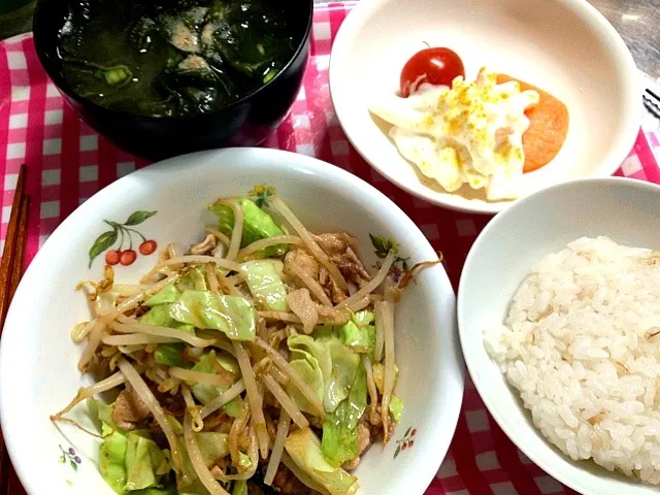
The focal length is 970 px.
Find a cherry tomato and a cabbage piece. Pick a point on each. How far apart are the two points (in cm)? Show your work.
Cherry tomato: at (430, 69), depth ≈ 45.7 cm
Cabbage piece: at (345, 424), depth ≈ 36.6 cm
Offset in the image plane ≈ 15.6 cm
Depth offset = 45.7 - 36.6 = 9.1 cm
Distance = √(offset in the image plane² + depth offset²) = √(15.6² + 9.1²) = 18.1 cm
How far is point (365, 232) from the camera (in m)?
0.39
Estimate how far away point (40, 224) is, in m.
0.42
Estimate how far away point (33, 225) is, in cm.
42.2
